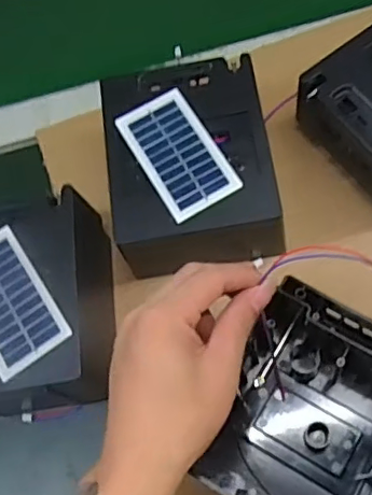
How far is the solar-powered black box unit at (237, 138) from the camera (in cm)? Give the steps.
Edge pixels: (171, 66), (206, 261)
Real span ~ 15.1 cm
Span in the image = sqrt((206 - 171)**2 + (261 - 66)**2) = 198 px
Focal length ~ 610 px
Distance from the camera = focal length * real span / span in the image = 610 * 15.1 / 198 = 46.5 cm
